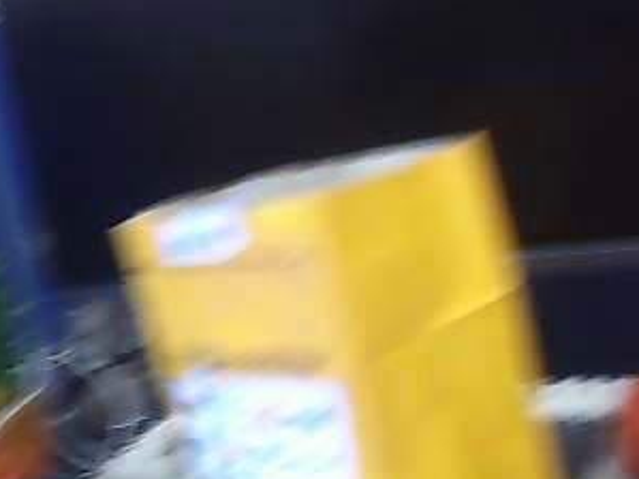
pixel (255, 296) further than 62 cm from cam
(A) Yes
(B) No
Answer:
(B) No
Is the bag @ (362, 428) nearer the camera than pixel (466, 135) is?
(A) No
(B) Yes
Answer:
(B) Yes
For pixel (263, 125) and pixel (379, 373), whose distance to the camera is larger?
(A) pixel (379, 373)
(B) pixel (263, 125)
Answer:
(B) pixel (263, 125)
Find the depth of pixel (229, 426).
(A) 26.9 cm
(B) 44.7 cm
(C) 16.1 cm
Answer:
(B) 44.7 cm
